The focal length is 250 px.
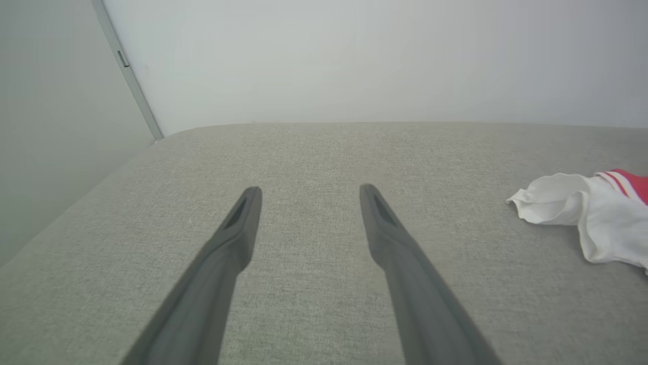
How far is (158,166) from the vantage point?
346 mm

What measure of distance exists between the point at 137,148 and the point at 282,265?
0.629 m

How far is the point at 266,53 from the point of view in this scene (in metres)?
0.545

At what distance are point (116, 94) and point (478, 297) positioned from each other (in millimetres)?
756

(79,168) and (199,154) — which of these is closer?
(199,154)

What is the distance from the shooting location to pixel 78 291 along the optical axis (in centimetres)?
19.2

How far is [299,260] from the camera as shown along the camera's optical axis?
0.651ft

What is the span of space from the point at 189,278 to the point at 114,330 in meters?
0.172

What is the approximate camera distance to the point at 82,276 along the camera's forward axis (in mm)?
203

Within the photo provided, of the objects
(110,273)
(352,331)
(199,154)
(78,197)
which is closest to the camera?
(352,331)

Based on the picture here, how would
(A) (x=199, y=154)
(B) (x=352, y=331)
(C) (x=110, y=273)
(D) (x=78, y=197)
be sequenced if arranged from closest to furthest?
1. (B) (x=352, y=331)
2. (C) (x=110, y=273)
3. (A) (x=199, y=154)
4. (D) (x=78, y=197)

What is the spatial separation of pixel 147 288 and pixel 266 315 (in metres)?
0.101

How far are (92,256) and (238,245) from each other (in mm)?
238

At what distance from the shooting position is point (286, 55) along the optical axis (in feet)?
1.780

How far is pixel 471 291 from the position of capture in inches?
6.67

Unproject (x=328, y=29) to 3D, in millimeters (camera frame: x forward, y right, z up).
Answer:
(502, 16, 300)

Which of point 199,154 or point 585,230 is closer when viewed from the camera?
point 585,230

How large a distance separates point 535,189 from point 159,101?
78.3cm

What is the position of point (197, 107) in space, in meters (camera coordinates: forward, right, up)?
(0.644, -0.321, 0.178)

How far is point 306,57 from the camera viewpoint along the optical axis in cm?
54.0

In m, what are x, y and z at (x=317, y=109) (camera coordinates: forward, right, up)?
(0.605, -0.010, 0.162)

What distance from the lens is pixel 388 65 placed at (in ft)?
1.730
